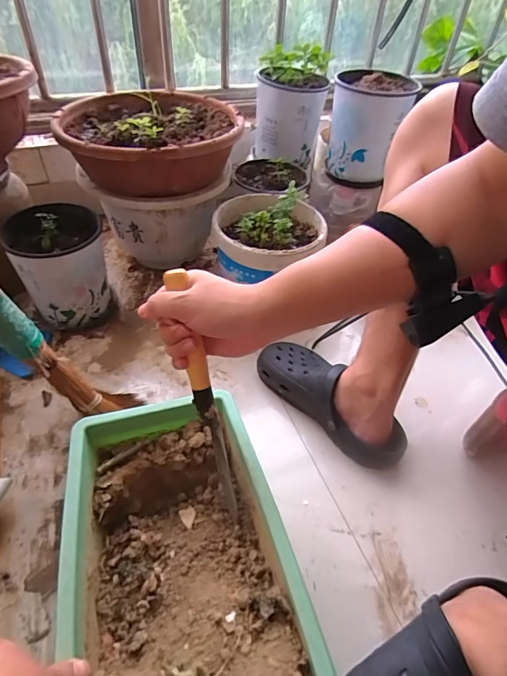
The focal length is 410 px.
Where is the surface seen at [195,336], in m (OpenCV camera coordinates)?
(-0.055, -0.001, 0.380)

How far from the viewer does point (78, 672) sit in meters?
0.312

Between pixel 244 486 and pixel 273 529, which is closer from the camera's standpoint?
pixel 273 529

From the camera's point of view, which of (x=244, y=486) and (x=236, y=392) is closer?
(x=244, y=486)

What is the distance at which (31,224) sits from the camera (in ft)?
2.197

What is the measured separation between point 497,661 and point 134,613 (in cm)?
31.8

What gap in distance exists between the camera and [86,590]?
1.257ft

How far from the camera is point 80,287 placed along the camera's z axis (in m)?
0.692

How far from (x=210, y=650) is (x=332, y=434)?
0.351 meters

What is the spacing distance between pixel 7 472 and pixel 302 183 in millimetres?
736

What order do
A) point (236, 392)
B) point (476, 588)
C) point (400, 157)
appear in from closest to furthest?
point (476, 588)
point (400, 157)
point (236, 392)

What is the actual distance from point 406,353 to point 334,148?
0.492 meters

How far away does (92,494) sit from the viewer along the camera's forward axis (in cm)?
43.7

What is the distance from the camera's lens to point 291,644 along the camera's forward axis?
0.353 metres

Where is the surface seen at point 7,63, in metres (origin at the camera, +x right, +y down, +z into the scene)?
(-0.400, -0.446, 0.655)

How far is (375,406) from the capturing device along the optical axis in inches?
22.45

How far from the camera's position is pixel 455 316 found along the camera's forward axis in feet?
1.234

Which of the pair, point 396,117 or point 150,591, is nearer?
point 150,591

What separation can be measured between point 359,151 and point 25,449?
2.564 feet

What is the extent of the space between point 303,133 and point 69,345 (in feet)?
2.122

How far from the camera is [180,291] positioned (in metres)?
0.369

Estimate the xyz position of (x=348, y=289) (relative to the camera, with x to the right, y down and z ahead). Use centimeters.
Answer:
(8.4, -4.3, 36.0)

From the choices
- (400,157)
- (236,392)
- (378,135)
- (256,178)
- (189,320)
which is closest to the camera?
(189,320)
